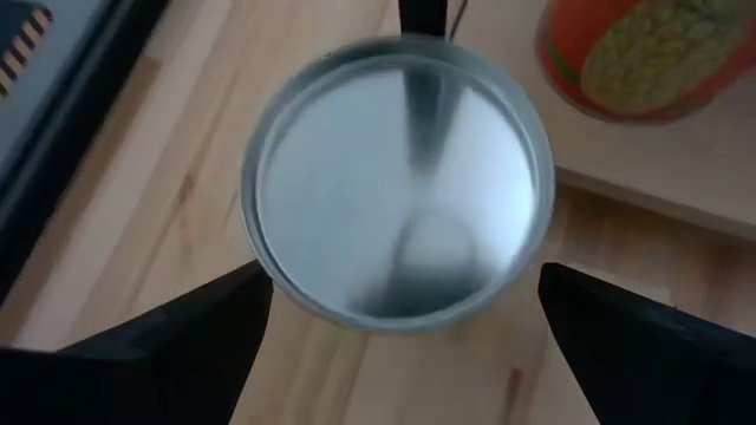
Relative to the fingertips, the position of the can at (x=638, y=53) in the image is higher.
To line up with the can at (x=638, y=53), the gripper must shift right.
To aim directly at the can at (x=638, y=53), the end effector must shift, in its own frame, up.
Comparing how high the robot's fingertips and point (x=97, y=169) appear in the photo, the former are lower.
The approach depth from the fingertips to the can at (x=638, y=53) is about 1.6 cm.
